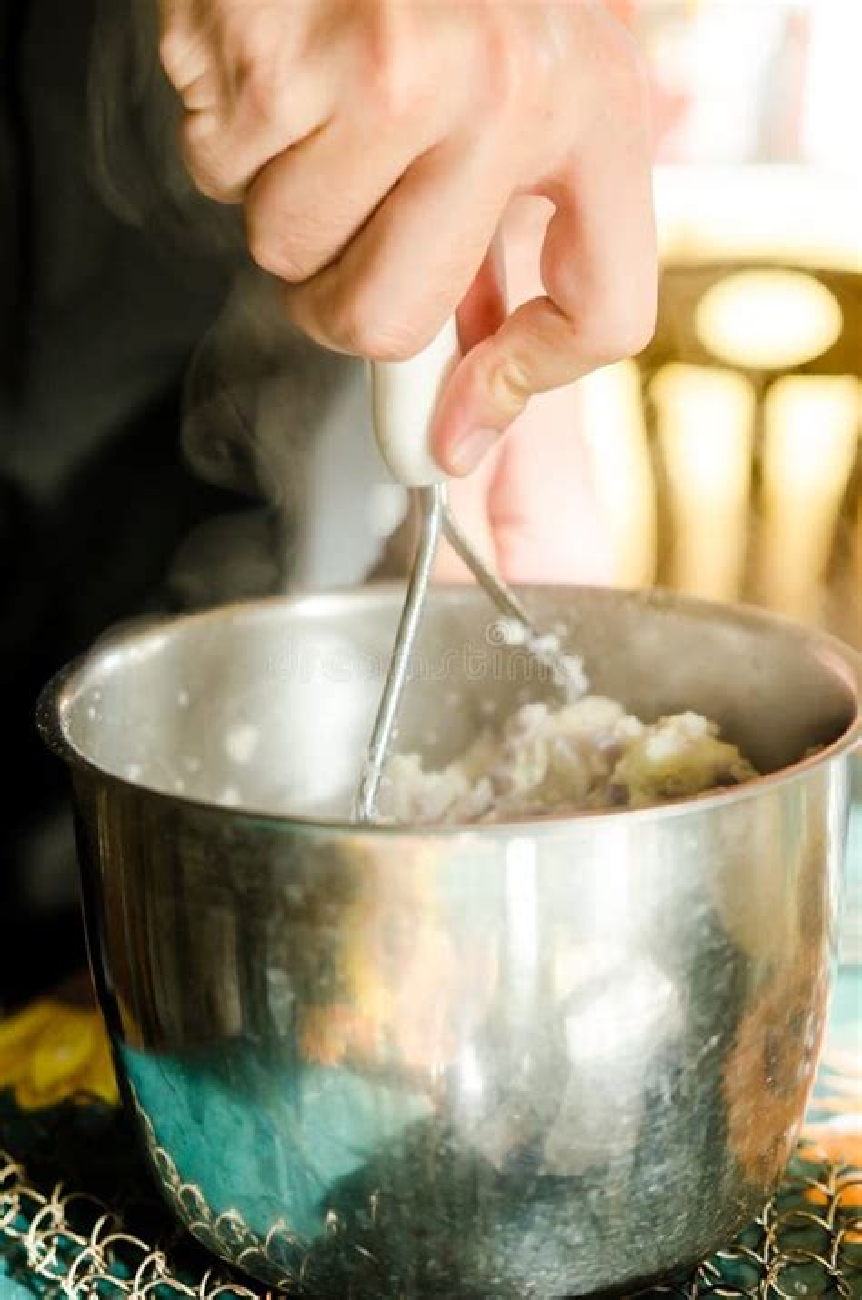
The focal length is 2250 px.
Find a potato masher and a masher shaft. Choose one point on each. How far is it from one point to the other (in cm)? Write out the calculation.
Potato masher: at (435, 524), depth ≈ 55.3 cm
Masher shaft: at (400, 648), depth ≈ 54.8 cm
Gap in the image plane ≈ 3.2 cm
Depth gap = 55.3 - 54.8 = 0.5 cm
Distance = √(gap in the image plane² + depth gap²) = √(3.2² + 0.5²) = 3.2 cm
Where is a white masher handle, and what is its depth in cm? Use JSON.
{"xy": [411, 408], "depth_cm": 52.6}
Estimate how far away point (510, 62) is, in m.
0.469
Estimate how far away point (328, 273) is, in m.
0.495
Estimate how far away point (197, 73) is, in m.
0.487
